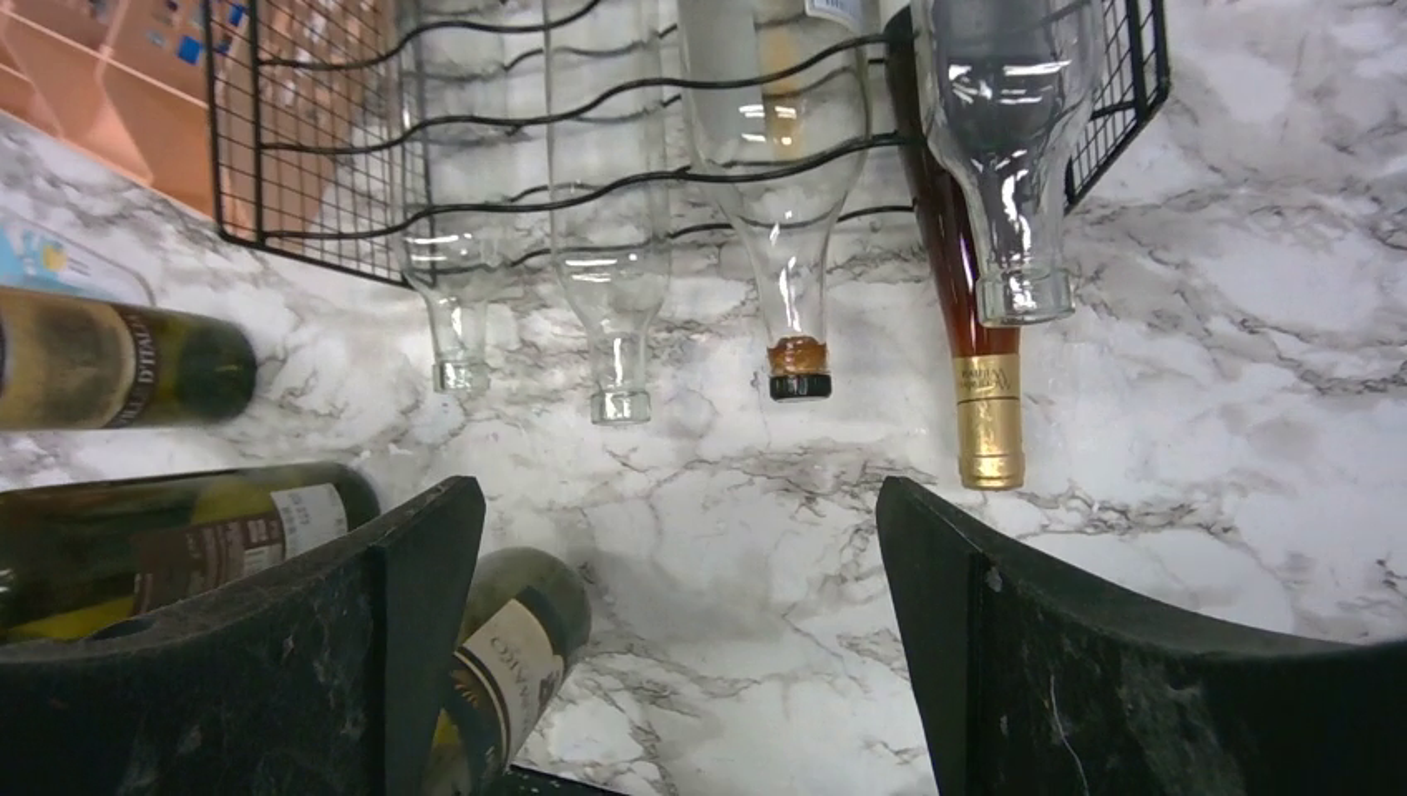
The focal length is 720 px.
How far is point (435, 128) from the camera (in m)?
0.446
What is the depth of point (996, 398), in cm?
32.3
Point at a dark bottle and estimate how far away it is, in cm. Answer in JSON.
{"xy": [984, 347], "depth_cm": 32.4}
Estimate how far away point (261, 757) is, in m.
0.075
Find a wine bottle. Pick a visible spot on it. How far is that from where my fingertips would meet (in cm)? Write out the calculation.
Where the fingertips would meet: pixel (682, 494), depth ≈ 14.9 cm
Wine bottle: pixel (110, 365), depth ≈ 37.6 cm
Ahead = object depth - fingertip depth = 37.6 - 14.9 = 22.7 cm
Right of the fingertips ≈ -31.1 cm
Down from the fingertips ≈ -3.8 cm
Total distance = √(ahead² + right² + down²) = √(22.7² + (-31.1)² + (-3.8)²) = 38.7 cm
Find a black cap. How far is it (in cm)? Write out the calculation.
Location: (793, 388)
Edges: (770, 389), (829, 385)
Span in the image = √((829 - 770)² + (389 - 385)²) = 59 px
True span ≈ 2.7 cm
Depth = focal length · true span / span in the image = 720 · 2.7 / 59 = 32.9 cm
